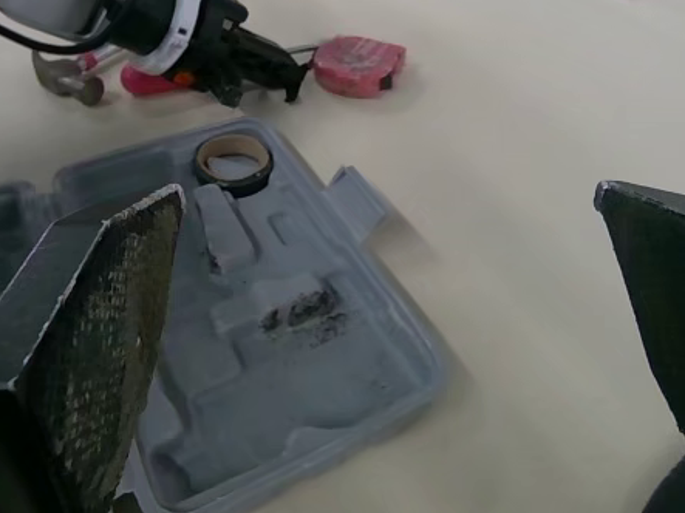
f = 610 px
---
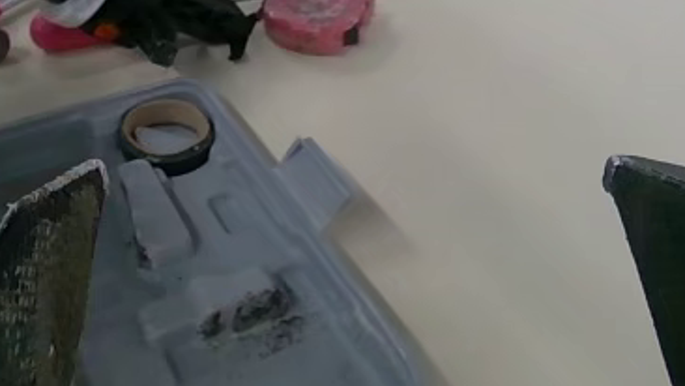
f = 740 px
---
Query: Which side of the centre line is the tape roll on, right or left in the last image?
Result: left
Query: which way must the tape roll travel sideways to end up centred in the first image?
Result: right
